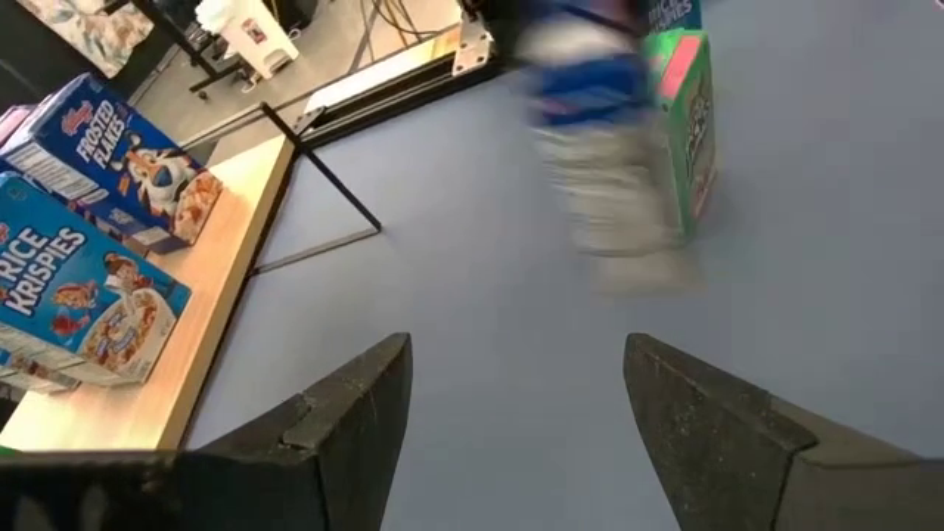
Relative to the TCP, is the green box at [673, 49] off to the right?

yes

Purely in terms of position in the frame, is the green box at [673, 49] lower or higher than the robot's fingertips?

higher

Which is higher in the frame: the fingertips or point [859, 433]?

the fingertips

